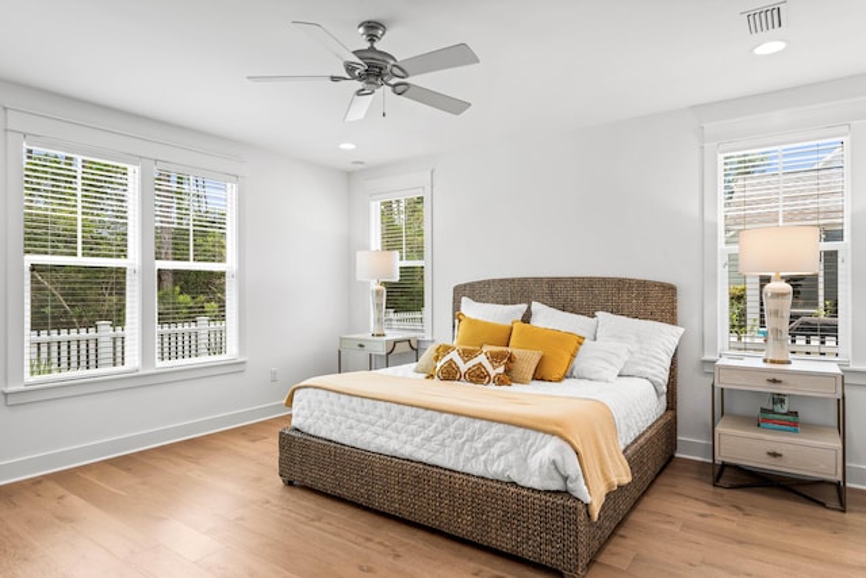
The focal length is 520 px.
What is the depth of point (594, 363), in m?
3.389
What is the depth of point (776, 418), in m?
3.121
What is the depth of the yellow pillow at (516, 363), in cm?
328.7
